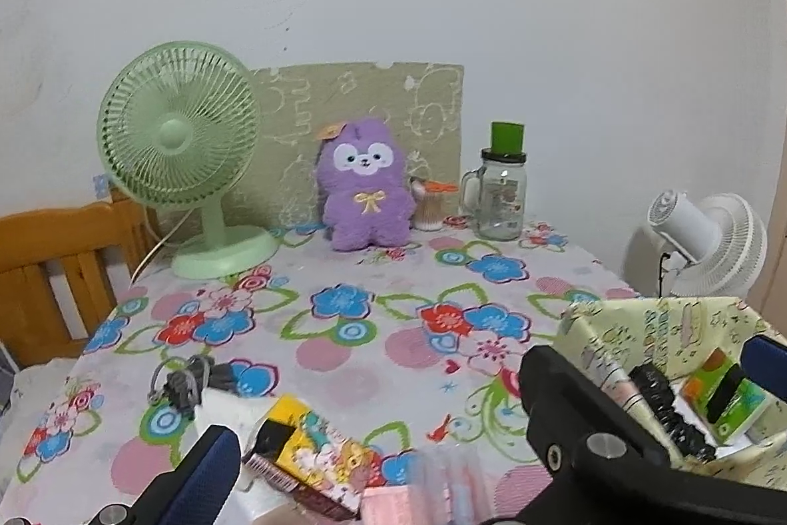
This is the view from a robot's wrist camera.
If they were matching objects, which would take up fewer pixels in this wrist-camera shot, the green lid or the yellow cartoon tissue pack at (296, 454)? The green lid.
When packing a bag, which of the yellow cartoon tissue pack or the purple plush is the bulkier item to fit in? The purple plush.
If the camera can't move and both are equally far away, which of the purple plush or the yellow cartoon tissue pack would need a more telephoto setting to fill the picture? The yellow cartoon tissue pack.
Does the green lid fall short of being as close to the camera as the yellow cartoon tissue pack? Yes.
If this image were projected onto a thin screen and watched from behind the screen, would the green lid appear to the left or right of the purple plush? Left.
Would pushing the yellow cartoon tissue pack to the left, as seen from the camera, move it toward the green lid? No.
